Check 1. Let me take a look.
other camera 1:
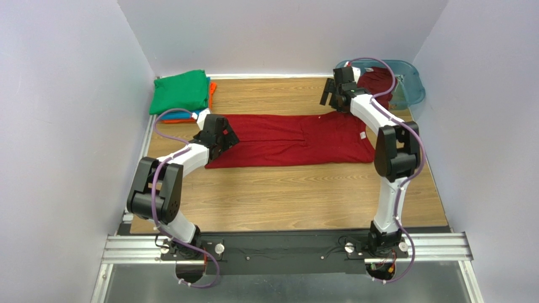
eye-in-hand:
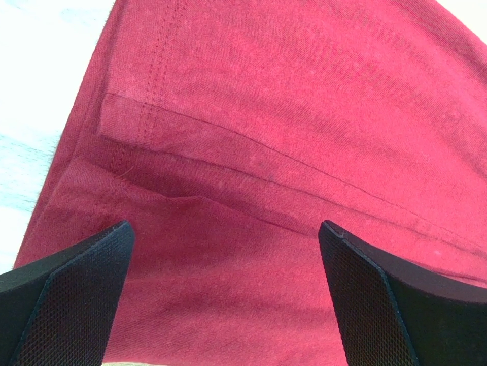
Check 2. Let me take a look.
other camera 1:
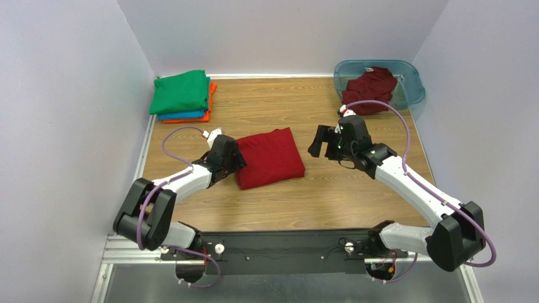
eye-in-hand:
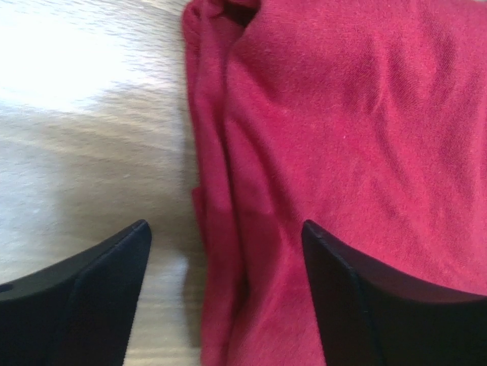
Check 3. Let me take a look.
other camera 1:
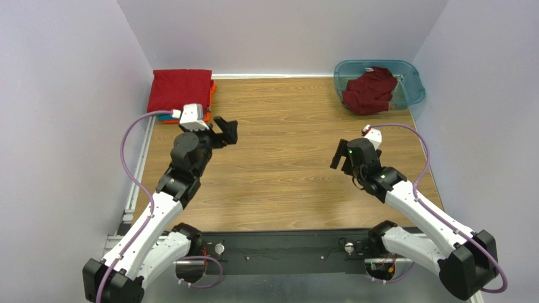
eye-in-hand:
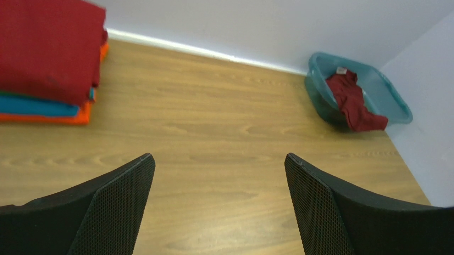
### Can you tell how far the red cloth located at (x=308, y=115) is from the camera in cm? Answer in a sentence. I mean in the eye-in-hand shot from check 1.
It's 18.9 cm away.

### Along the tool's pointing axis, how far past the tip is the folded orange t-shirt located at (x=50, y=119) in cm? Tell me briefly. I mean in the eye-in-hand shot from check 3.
16.9 cm or so.

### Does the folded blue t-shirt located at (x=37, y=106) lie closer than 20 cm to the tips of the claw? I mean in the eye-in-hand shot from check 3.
no

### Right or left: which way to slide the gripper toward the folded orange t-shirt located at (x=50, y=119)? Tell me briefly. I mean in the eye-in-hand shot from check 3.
Left!

